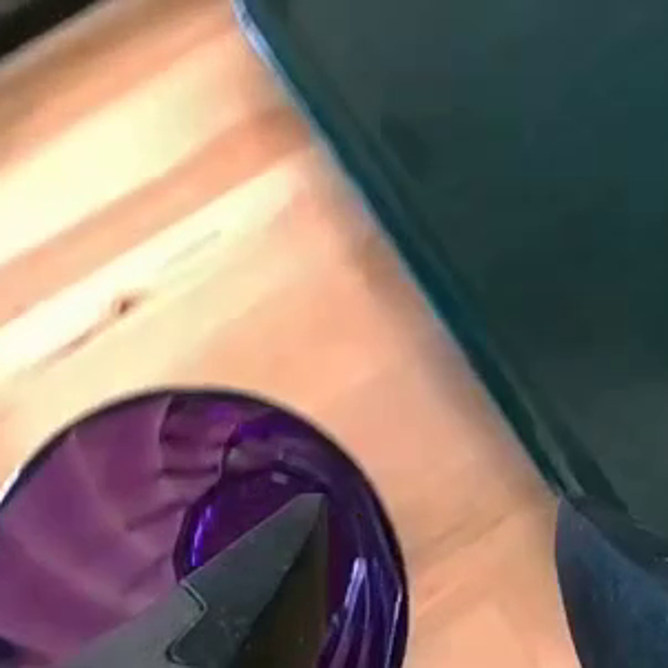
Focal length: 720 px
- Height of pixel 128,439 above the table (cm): 11
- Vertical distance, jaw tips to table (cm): 15
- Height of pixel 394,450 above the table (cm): 0
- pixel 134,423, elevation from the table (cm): 11
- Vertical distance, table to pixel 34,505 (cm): 11
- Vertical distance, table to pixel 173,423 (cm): 11
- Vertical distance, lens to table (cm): 26
